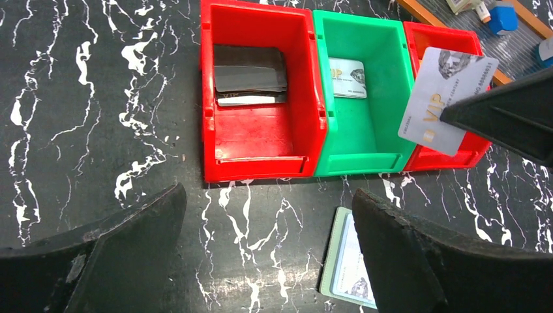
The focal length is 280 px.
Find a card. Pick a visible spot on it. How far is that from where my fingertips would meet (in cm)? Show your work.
Where the fingertips would meet: at (266, 192), depth ≈ 14.9 cm
Card: at (456, 73), depth ≈ 22.9 cm
Ahead = object depth − fingertip depth = 22.9 − 14.9 = 8.0 cm
Right of the fingertips ≈ 15.4 cm
Down from the fingertips ≈ -8.8 cm
Straight-line distance = √(ahead² + right² + down²) = √(8.0² + 15.4² + (-8.8)²) = 19.5 cm
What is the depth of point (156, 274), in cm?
11.3
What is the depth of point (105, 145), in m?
0.30
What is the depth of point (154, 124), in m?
0.32
